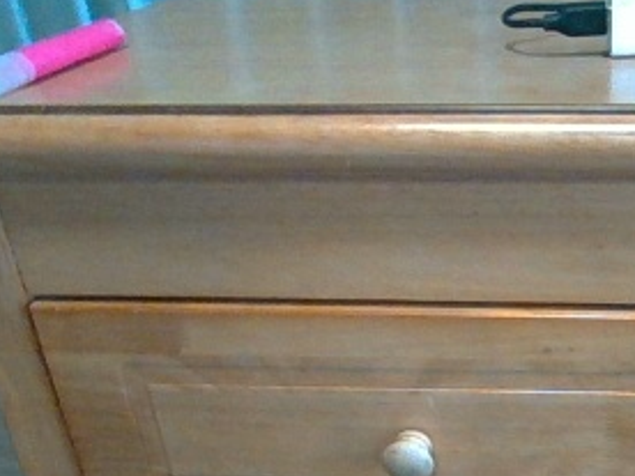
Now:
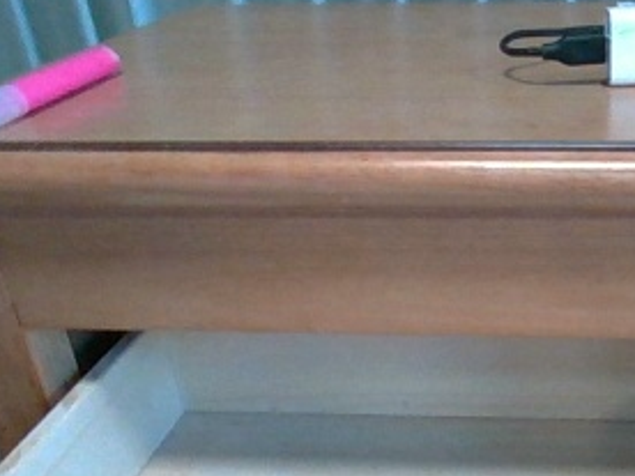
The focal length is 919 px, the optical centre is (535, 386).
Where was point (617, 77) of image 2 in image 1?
[618, 48]
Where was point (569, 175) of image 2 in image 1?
[570, 137]
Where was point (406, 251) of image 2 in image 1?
[408, 215]
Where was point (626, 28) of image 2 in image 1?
out of view
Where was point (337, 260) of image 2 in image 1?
[340, 225]
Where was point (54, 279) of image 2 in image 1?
[59, 244]
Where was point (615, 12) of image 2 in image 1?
out of view
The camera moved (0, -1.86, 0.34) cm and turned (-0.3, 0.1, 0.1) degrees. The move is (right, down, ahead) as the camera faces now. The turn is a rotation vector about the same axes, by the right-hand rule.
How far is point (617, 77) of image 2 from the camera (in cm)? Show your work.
In image 1: (618, 48)
Lens distortion: small
Without the rotation = (618, 48) rotated by (0.3, -0.1, -0.1) degrees = (616, 42)
Parallax in y = 42 - 77 = -35 px
Pixels from centre = 42 - 386 = -344 px
Depth = (focal length * move down - pixels from centre * move ahead) / parallax = (919 * (-1.86) - (-344) * 0.34) / (-35) = (-1709.34 - (-116.96)) / (-35) = -1592.38 / (-35) = 45.5 cm
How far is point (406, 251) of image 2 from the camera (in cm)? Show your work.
In image 1: (408, 215)
Lens distortion: small
Without the rotation = (408, 215) rotated by (0.3, -0.1, -0.1) degrees = (406, 210)
Parallax in y = 210 - 251 = -41 px
Pixels from centre = 210 - 386 = -176 px
Depth = (focal length * move down - pixels from centre * move ahead) / parallax = (919 * (-1.86) - (-176) * 0.34) / (-41) = (-1709.34 - (-59.84)) / (-41) = -1649.5 / (-41) = 40.2 cm
